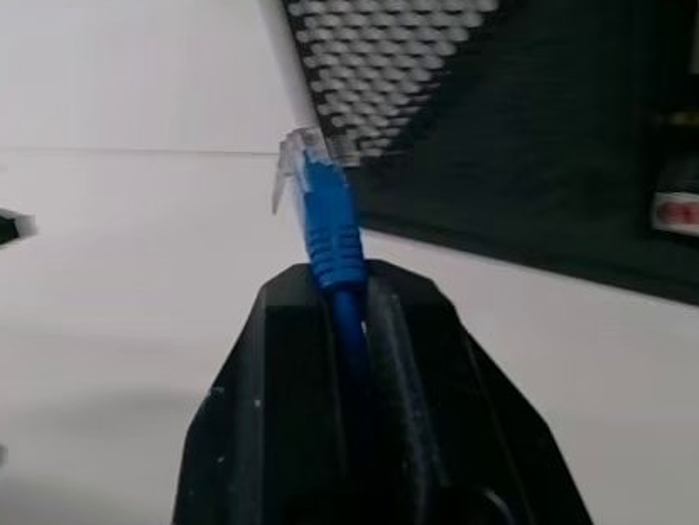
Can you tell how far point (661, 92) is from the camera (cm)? 19.7 cm.
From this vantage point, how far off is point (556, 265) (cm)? Close to 26.1 cm.
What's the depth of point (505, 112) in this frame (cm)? Maybe 22.4 cm.
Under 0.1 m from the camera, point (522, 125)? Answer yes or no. no
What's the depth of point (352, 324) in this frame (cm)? Roughly 8.1 cm.
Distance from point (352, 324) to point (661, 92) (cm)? approx 15.6 cm
